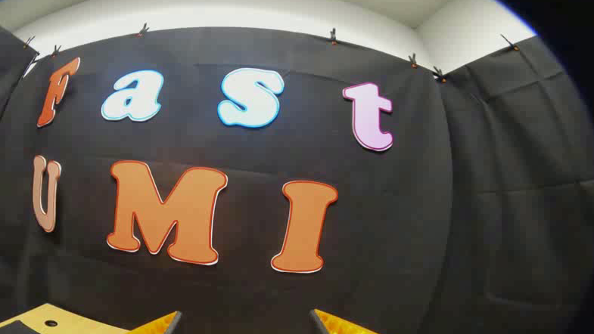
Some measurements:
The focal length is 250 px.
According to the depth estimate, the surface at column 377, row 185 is 793 mm from the camera.
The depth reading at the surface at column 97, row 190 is 552 mm.
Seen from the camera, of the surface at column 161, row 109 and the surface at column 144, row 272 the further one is the surface at column 161, row 109.
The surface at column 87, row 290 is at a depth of 451 mm.
